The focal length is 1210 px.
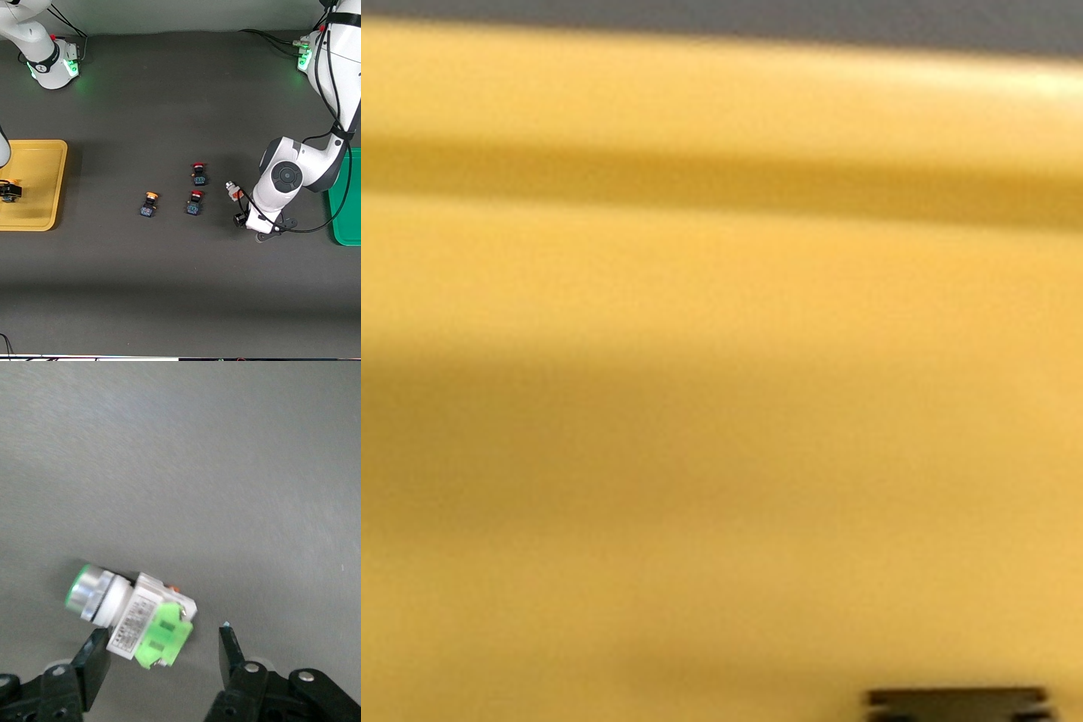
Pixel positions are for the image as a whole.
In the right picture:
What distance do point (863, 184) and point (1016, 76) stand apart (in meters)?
0.028

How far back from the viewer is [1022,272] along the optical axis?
0.626 feet

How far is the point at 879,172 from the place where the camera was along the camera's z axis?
0.567 ft

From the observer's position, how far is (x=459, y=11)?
0.633 feet

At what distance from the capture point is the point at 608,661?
0.209 m

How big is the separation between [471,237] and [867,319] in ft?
0.208

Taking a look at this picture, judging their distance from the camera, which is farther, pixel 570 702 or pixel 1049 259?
pixel 570 702

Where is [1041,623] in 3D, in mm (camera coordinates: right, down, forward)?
(55, 45, 201)

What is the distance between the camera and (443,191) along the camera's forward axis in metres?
0.196

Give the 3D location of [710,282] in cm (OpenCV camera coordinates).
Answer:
(-0.1, -1.2, 19.6)

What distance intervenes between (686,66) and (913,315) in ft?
0.179

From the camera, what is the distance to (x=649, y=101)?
0.167 m

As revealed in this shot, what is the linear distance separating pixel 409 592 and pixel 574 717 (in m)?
0.036

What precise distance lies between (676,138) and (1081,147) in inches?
2.16

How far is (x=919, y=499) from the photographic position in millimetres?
199

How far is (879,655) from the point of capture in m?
0.205

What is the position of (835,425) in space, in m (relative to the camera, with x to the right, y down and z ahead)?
(0.019, 0.011, 0.198)

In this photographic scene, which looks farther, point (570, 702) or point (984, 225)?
point (570, 702)

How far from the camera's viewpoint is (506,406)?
0.663ft

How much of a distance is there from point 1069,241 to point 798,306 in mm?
44
